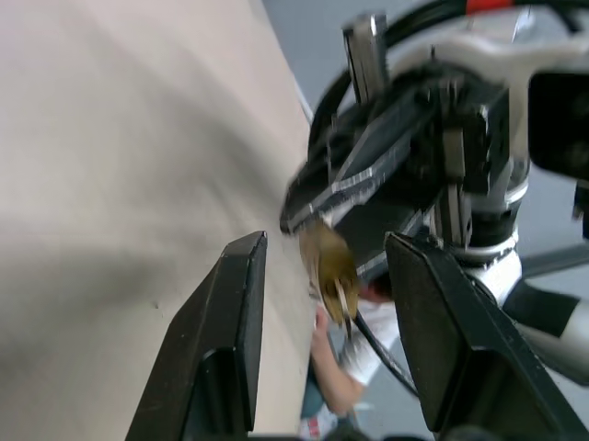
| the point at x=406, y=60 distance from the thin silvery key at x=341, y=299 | 11.4 centimetres |
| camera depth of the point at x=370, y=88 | 14.2 centimetres |
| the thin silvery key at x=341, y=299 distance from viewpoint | 9.1 centimetres |
